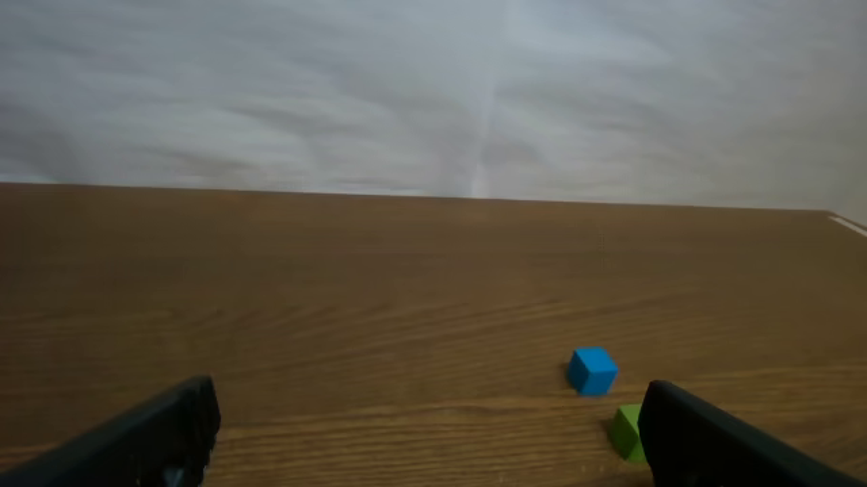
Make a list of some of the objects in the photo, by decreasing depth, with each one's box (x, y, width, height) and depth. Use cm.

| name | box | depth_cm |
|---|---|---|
| blue cube | [568, 348, 50, 47] | 34.8 |
| green cube | [608, 404, 38, 59] | 31.0 |

